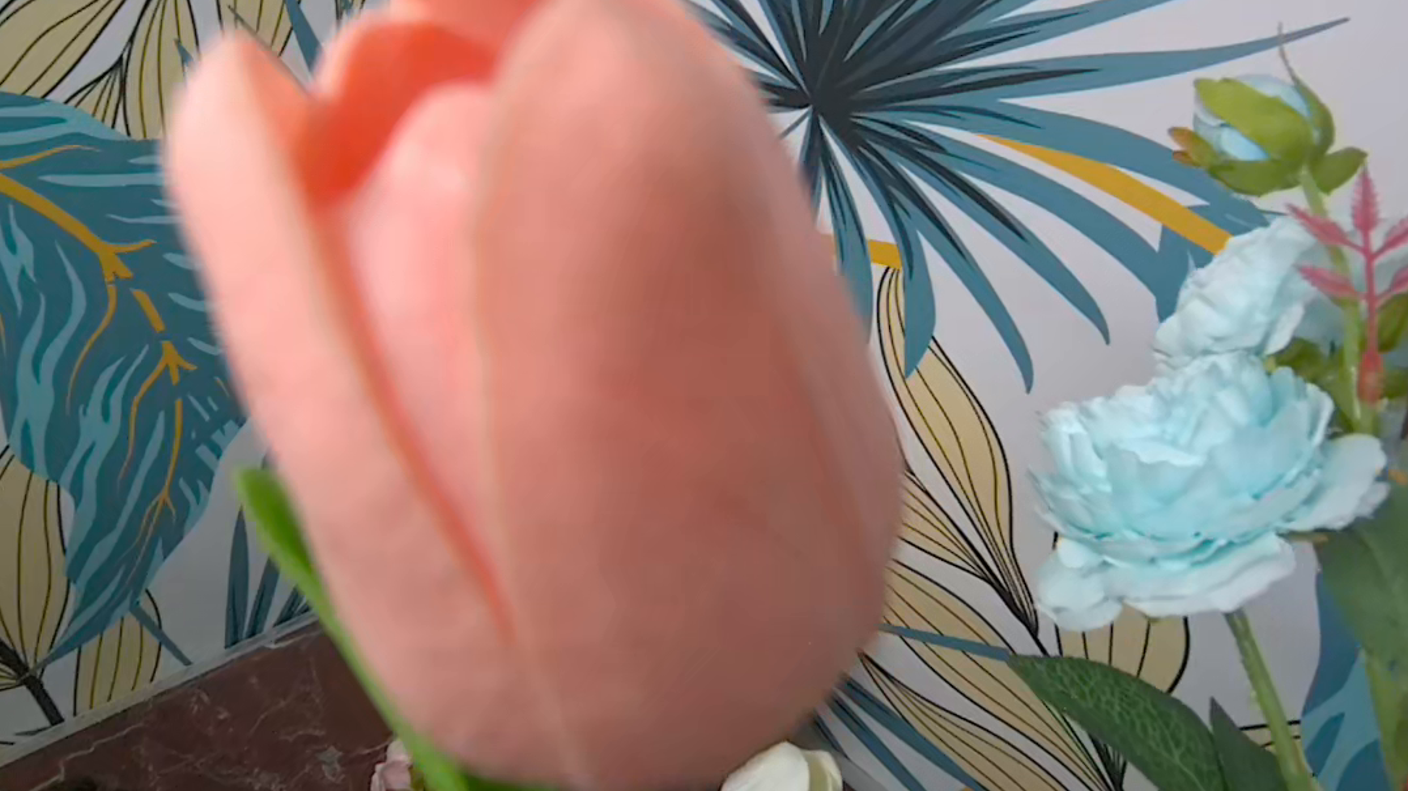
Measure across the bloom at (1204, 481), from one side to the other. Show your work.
True size ≈ 5.0 cm
Edges: (1188, 363), (1222, 609)
Size in pixels = sqrt((1222 - 1188)^2 + (609 - 363)^2) = 248 px
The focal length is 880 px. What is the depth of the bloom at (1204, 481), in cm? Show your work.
Depth = focal length * true size / size in pixels = 880 * 5.0 / 248 = 17.7 cm
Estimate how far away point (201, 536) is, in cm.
76.1
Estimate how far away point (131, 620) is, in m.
0.737
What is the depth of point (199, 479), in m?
0.743
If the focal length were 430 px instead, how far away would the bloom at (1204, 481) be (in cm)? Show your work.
Depth = focal length * true size / size in pixels = 430 * 5.0 / 248 = 8.7 cm
